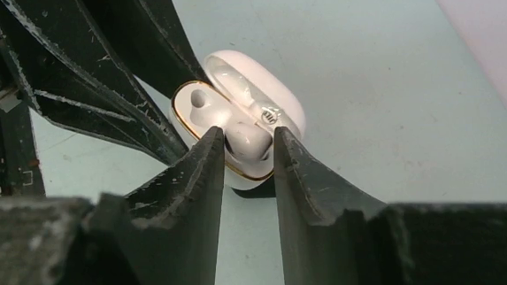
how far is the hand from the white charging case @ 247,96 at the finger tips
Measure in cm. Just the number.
1.8

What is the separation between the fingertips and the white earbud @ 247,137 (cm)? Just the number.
0.4

